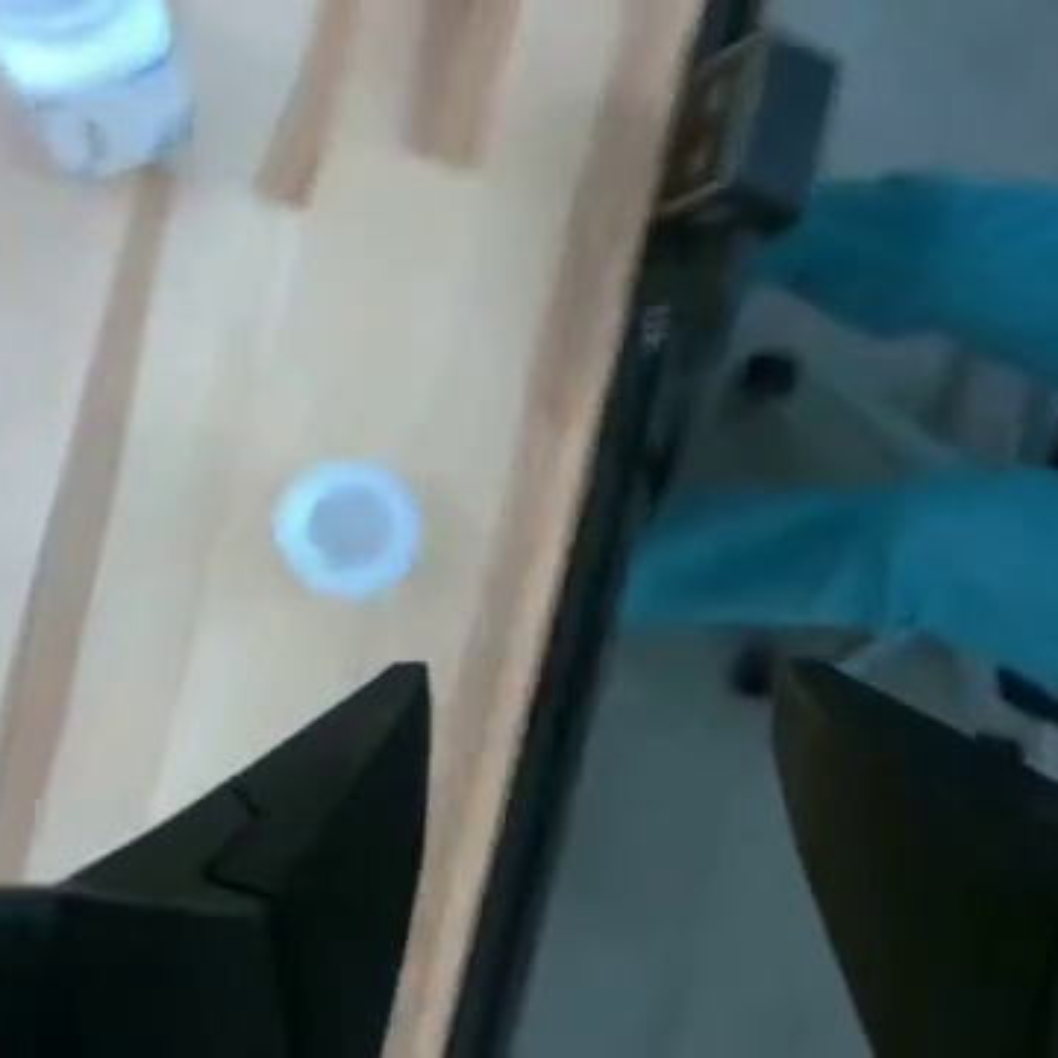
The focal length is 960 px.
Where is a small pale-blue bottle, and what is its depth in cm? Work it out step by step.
Location: (348, 530)
Edge pixels: (274, 529), (421, 529)
Span in the image = 421 - 274 = 147 px
True span ~ 4.1 cm
Distance from the camera = focal length * true span / span in the image = 960 * 4.1 / 147 = 26.8 cm
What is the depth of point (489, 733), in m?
0.286
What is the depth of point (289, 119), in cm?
26.4
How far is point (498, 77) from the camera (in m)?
0.278
